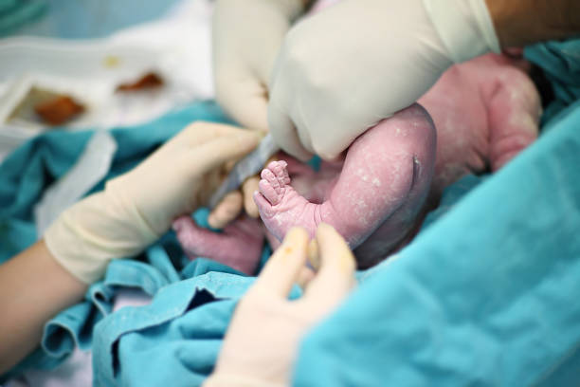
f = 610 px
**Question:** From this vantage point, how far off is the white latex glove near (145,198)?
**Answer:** 49.6 centimetres

